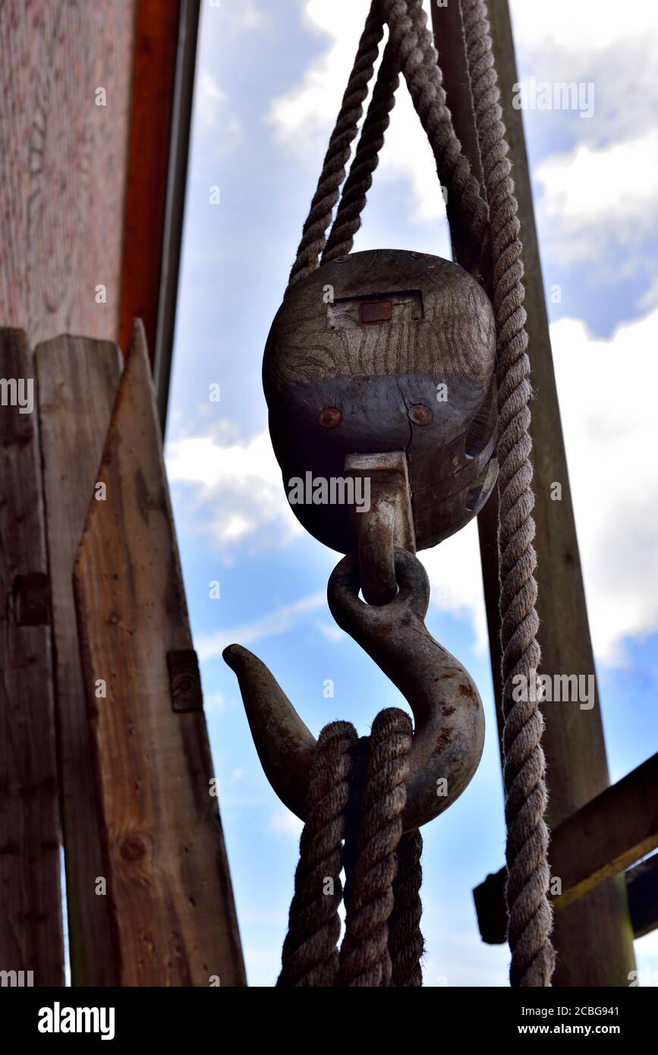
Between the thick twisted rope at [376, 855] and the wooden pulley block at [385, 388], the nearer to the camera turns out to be the thick twisted rope.
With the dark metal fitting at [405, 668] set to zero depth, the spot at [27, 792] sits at 0.66 m.
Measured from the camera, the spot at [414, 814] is 1.04 m away.
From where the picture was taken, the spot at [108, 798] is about 1.61 m away.
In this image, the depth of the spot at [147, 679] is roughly 1.69 m.
